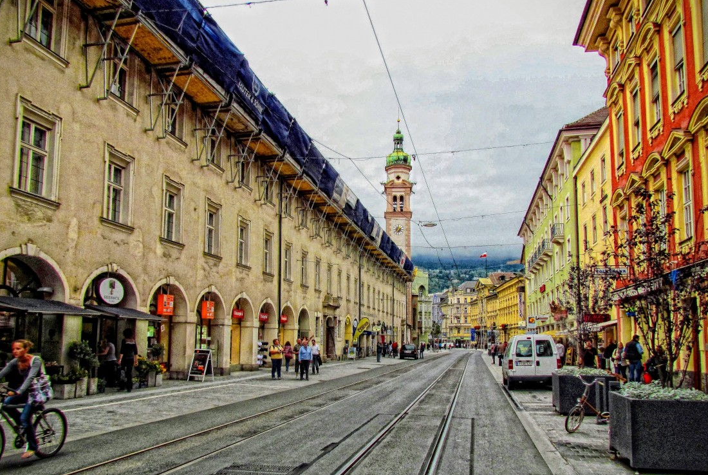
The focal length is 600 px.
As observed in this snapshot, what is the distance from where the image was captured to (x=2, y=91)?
14261mm

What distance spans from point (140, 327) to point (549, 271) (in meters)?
36.5

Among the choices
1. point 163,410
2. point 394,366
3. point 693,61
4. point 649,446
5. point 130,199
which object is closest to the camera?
point 649,446

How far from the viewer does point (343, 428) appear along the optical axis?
37.7 ft

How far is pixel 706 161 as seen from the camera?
15.8 m

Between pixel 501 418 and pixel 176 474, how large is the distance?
8343 millimetres

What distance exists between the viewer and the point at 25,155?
1517 centimetres

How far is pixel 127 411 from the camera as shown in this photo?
13.5 m

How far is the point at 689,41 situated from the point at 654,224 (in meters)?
9.00

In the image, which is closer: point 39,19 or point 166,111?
point 39,19

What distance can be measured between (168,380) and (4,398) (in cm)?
1439

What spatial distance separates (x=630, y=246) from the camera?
36.9 ft

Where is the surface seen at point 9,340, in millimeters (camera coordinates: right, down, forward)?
(-8425, 2515, 14567)

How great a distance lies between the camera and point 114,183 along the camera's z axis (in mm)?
19069

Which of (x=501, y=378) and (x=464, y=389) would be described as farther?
(x=501, y=378)

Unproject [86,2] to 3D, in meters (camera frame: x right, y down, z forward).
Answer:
(-7.65, -6.73, 17.22)

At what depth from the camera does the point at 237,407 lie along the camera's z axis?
1489 centimetres

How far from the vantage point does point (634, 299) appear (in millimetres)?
10741

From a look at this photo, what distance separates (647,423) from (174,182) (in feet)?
60.7

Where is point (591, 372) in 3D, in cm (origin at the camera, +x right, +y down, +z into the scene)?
(519, 294, 1314)

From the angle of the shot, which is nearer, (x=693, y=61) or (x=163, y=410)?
(x=163, y=410)

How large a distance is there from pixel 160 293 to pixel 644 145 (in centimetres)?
1767

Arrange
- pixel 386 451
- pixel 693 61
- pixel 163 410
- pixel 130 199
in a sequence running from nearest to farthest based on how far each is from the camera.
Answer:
1. pixel 386 451
2. pixel 163 410
3. pixel 693 61
4. pixel 130 199
